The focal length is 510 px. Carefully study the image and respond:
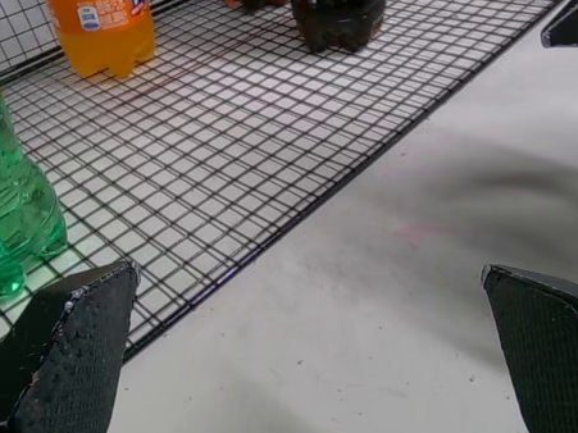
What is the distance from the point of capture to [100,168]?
0.273 m

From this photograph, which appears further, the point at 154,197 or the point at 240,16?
the point at 240,16

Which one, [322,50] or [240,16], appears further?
[240,16]

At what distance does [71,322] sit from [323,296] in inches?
4.93

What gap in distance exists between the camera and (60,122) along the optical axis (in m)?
0.319

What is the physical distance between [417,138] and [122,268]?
19.2 centimetres

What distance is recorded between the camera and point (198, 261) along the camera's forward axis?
21.0 cm

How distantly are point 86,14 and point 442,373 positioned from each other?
27.5 cm

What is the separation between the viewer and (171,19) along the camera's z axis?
0.421m

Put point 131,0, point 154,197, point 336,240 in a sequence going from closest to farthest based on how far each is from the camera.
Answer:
point 336,240 < point 154,197 < point 131,0

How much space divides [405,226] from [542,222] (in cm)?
5.3

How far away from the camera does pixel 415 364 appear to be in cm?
16.1

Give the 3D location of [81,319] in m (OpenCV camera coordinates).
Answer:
(-0.031, 0.015, 0.073)

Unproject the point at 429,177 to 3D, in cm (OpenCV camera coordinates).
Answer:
(6.3, -1.7, 23.0)

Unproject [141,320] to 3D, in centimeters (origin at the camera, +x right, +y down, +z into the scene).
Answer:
(-5.6, 4.0, 18.9)

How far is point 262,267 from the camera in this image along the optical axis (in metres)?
0.202

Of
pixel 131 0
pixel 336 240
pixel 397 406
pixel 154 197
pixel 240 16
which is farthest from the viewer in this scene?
pixel 240 16

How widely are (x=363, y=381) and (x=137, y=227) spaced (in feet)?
0.418

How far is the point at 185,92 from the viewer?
0.326 metres

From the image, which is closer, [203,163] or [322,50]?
[203,163]

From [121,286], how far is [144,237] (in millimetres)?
139

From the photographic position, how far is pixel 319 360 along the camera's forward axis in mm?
166

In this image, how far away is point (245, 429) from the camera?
0.151 meters
